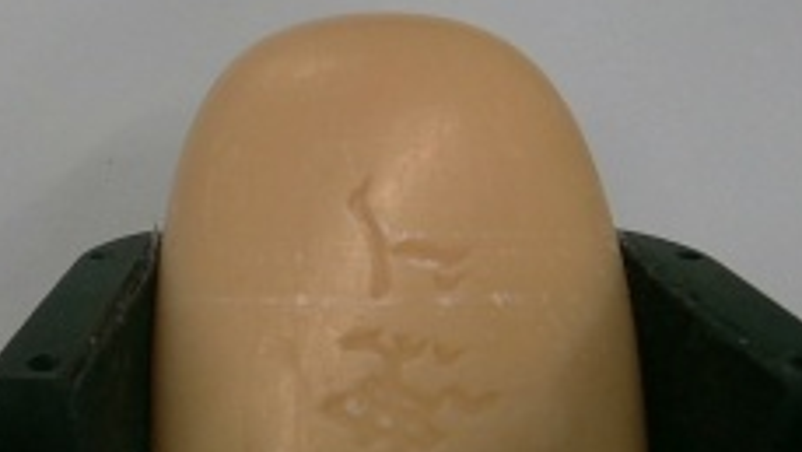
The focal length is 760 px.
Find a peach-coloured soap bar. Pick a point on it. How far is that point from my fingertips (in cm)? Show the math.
Where the fingertips would meet: pixel (369, 292), depth ≈ 11.4 cm
Peach-coloured soap bar: pixel (401, 429), depth ≈ 7.2 cm
Ahead = object depth - fingertip depth = 7.2 - 11.4 = -4.2 cm
Right of the fingertips ≈ -0.1 cm
Down from the fingertips ≈ 1.0 cm
Straight-line distance = √(ahead² + right² + down²) = √((-4.2)² + (-0.1)² + 1.0²) = 4.3 cm
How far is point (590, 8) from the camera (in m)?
0.188
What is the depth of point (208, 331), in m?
0.078
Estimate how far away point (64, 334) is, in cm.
7.3
